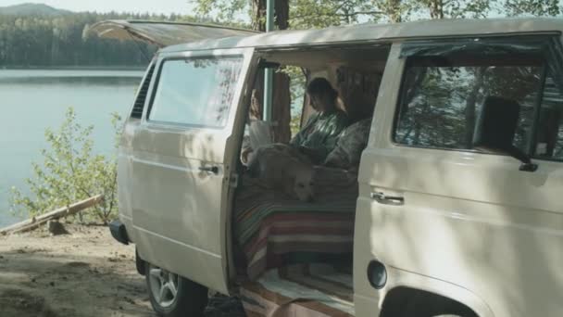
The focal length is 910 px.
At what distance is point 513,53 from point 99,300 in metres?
4.88

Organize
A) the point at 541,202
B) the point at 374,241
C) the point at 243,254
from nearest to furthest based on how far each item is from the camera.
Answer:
the point at 541,202 < the point at 374,241 < the point at 243,254

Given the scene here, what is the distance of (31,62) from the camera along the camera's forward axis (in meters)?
41.5

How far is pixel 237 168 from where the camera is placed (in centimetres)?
578

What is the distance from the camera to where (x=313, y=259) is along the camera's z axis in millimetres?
5930

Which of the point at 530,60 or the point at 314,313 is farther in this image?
the point at 314,313

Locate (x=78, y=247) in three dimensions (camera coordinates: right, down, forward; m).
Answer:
(-2.38, 1.05, 10.67)

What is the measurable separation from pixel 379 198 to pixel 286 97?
31.4 ft

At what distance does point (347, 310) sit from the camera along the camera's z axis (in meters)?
4.93

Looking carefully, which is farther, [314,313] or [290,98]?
[290,98]

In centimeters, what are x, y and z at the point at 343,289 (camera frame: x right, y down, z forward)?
(37, 79, 547)

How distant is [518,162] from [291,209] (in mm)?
2352

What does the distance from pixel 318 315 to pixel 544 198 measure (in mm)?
1765

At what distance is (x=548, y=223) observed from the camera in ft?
11.7

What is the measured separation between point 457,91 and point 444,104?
0.09m

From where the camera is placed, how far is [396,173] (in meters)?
4.26

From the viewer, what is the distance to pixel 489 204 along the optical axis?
3822 millimetres

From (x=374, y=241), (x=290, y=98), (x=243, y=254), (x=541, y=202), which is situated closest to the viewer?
(x=541, y=202)

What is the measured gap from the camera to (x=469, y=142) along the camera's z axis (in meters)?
4.03

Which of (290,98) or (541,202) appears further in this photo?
(290,98)

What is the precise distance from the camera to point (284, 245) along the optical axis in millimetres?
5836

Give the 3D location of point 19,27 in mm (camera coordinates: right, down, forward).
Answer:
(-12909, -6466, 44969)

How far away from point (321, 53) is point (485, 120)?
125 inches
